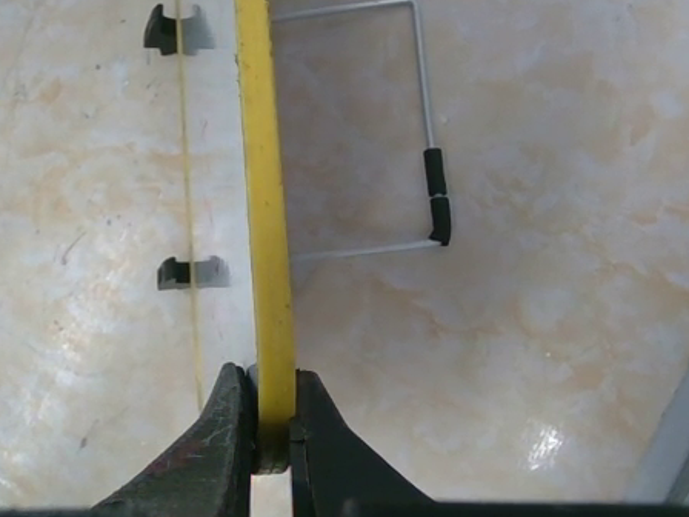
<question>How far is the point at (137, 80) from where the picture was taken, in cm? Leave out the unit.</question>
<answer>44.0</answer>
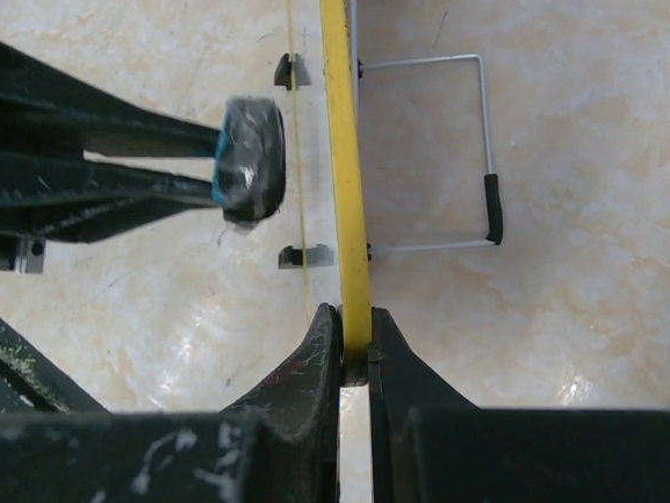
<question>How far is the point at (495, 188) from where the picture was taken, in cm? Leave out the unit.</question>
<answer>36.7</answer>
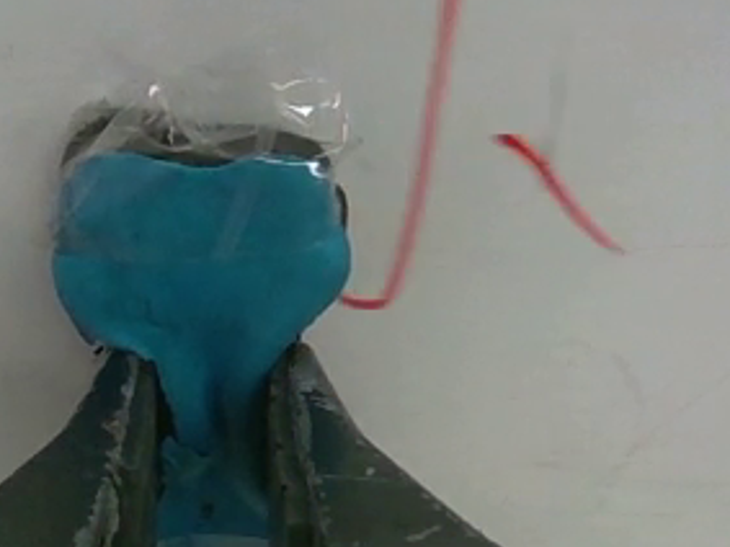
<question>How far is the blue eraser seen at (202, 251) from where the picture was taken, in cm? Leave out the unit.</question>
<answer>12.6</answer>
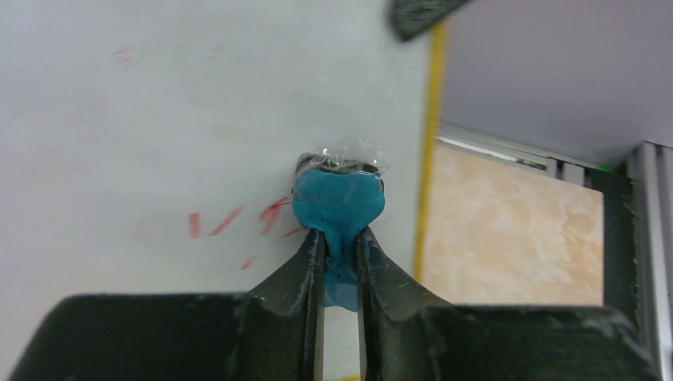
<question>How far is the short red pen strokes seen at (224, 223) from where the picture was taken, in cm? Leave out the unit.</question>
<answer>16.6</answer>
